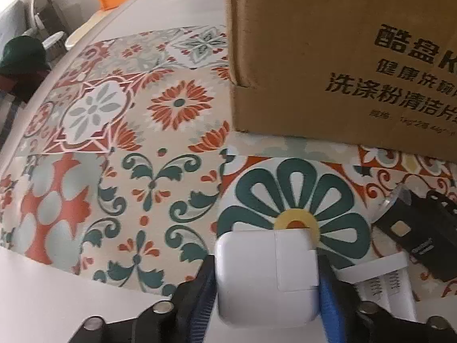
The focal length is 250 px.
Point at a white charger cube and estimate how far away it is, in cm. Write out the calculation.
Position in the image: (266, 270)
Opposite edges: (217, 281), (318, 277)
Size in pixels = √((318 - 217)² + (281 - 277)²) = 101 px
Actual size ≈ 4.3 cm
Depth = focal length · actual size / size in pixels = 250 · 4.3 / 101 = 10.6 cm
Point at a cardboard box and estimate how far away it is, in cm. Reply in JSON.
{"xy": [389, 37], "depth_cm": 8.4}
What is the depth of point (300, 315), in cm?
9.6
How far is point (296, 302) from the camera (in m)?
0.097
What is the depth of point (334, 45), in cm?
9.4
